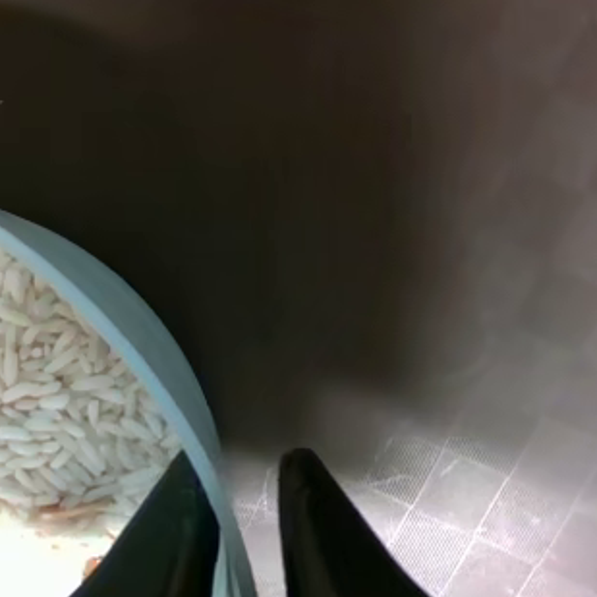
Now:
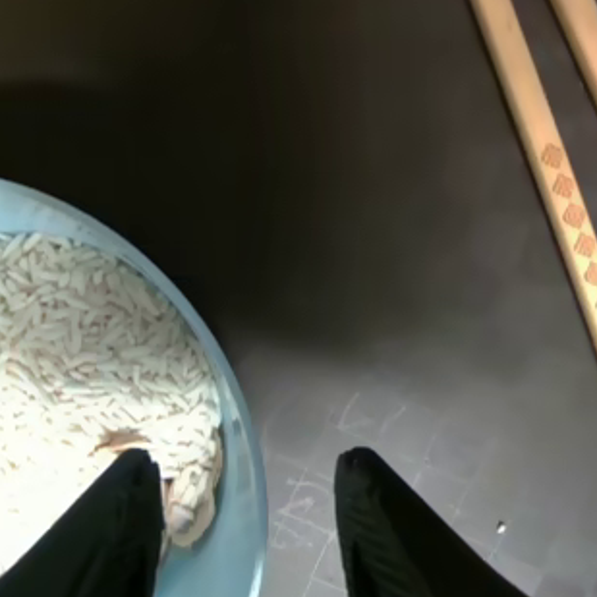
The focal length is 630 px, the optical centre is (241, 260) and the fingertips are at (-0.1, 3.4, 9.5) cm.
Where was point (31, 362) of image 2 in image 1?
out of view
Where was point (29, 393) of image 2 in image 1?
out of view
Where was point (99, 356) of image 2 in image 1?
[43, 388]
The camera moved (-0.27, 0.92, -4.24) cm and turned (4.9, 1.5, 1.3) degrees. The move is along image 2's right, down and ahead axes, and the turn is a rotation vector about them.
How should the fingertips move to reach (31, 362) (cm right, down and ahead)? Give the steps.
In image 1: out of view, so can't triangulate
Depth by eye ~ 14.5 cm
Right of the camera = (x - centre x) * depth / focal length = (31 - 241) * 14.5 / 630 = -4.8 cm
Down from the camera = (y - centre y) * depth / focal length = (362 - 260) * 14.5 / 630 = 2.3 cm
From the fingertips = (right, down, depth) - fingertips = (-4.8, 2.3, 14.5) - (-0.1, 3.4, 9.5) = (-4.7, -1.1, 5.0) cm
If I closed now, would that point be between the fingertips? no
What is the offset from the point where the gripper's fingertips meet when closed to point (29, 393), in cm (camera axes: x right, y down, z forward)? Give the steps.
In image 1: out of view, so can't triangulate
Depth by eye ~ 14.5 cm
Right of the camera = (x - centre x) * depth / focal length = (29 - 241) * 14.5 / 630 = -4.9 cm
Down from the camera = (y - centre y) * depth / focal length = (393 - 260) * 14.5 / 630 = 3.1 cm
From the fingertips = (right, down, depth) - fingertips = (-4.9, 3.1, 14.5) - (-0.1, 3.4, 9.5) = (-4.8, -0.3, 5.0) cm
If I closed now, would that point be between the fingertips? no
